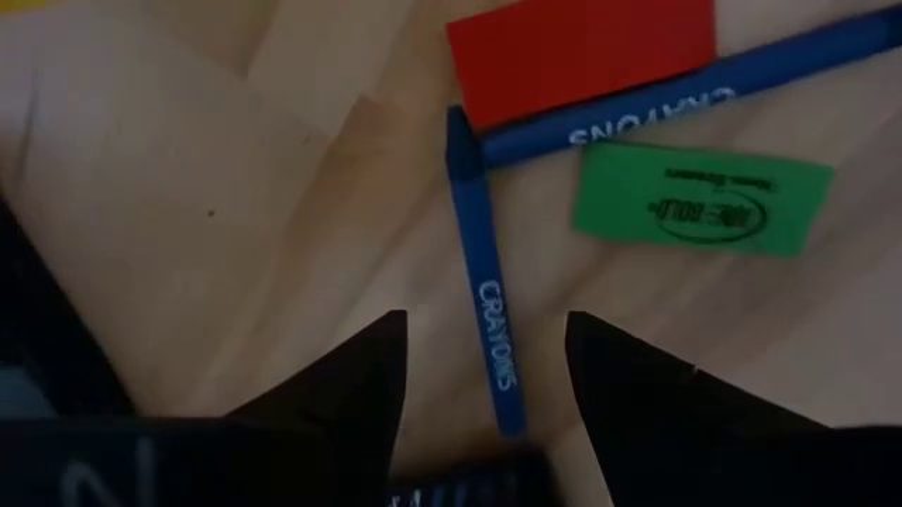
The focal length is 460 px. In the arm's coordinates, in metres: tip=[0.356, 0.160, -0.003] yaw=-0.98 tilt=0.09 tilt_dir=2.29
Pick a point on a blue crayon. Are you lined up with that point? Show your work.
Blue crayon: at (481, 282)
Going straight down, the gripper lands at: (496, 331)
Gap right in the picture ~ -0.003 m
Gap up in the picture ~ 0.013 m
Picture right, in the arm's axes = (cos(yaw), sin(yaw)) = (cos(-0.98), sin(-0.98)) = (0.557, -0.830)
Picture up, in the arm's axes = (-sin(yaw), cos(yaw)) = (0.830, 0.557)
Move = gap right * picture right + gap up * picture up = -0.003 * (0.557, -0.830) + 0.013 * (0.830, 0.557) = (0.009, 0.010) m
Target = tip + move = (0.356, 0.160) + (0.009, 0.010) = (0.365, 0.170) m
Length of the move = sqrt(0.009**2 + 0.010**2) = 0.013 m
Lined up (within 0.02 m)? 0.013 < 0.02, so yes
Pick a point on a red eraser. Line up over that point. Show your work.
Red eraser: at (581, 52)
Going straight down, the gripper lands at: (496, 331)
Gap right in the picture ~ 0.014 m
Gap up in the picture ~ 0.063 m
Picture right, in the arm's axes = (cos(yaw), sin(yaw)) = (cos(-0.98), sin(-0.98)) = (0.557, -0.830)
Picture up, in the arm's axes = (-sin(yaw), cos(yaw)) = (0.830, 0.557)
Move = gap right * picture right + gap up * picture up = 0.014 * (0.557, -0.830) + 0.063 * (0.830, 0.557) = (0.060, 0.023) m
Target = tip + move = (0.356, 0.160) + (0.060, 0.023) = (0.416, 0.183) m
Length of the move = sqrt(0.060**2 + 0.023**2) = 0.064 m
Lined up already (within 0.02 m)? 0.064 >= 0.02, so no
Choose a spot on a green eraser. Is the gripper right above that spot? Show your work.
Green eraser: at (701, 202)
Going straight down, the gripper lands at: (496, 331)
Gap right in the picture ~ 0.042 m
Gap up in the picture ~ 0.033 m
Picture right, in the arm's axes = (cos(yaw), sin(yaw)) = (cos(-0.98), sin(-0.98)) = (0.557, -0.830)
Picture up, in the arm's axes = (-sin(yaw), cos(yaw)) = (0.830, 0.557)
Move = gap right * picture right + gap up * picture up = 0.042 * (0.557, -0.830) + 0.033 * (0.830, 0.557) = (0.051, -0.016) m
Target = tip + move = (0.356, 0.160) + (0.051, -0.016) = (0.407, 0.144) m
Length of the move = sqrt(0.051**2 + (-0.016)**2) = 0.053 m
Lined up (within 0.02 m)? 0.053 >= 0.02, so no
